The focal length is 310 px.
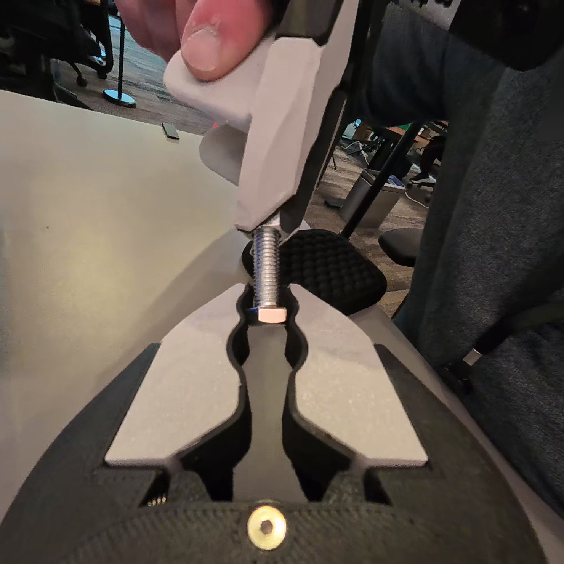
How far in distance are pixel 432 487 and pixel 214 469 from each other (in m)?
0.045

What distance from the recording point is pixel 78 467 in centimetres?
5.5

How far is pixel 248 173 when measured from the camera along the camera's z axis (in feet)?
0.335

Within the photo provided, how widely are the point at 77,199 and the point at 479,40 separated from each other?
0.318 meters

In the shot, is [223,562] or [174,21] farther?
[174,21]

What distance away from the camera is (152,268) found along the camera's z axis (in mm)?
265

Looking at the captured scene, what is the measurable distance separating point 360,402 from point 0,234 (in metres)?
0.285

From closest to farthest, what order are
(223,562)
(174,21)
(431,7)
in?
(223,562) → (174,21) → (431,7)

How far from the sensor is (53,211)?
0.268m

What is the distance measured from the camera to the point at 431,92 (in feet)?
1.096

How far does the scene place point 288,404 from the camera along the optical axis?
0.243 ft

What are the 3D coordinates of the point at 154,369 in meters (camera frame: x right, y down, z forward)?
(-0.035, 0.024, 0.080)

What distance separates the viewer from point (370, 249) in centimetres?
242.3

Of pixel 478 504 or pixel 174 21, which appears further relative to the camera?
pixel 174 21

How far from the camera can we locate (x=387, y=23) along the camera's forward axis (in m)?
0.321

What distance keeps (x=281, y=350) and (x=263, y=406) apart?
0.057 m

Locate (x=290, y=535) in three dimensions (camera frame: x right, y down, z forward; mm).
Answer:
(1, 40, 44)

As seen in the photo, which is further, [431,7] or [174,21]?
[431,7]

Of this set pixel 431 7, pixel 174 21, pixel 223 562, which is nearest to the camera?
pixel 223 562

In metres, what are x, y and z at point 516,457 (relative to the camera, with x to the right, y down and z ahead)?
(0.199, 0.151, 0.255)

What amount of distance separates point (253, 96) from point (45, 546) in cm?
12.2

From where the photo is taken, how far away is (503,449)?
26.5 cm
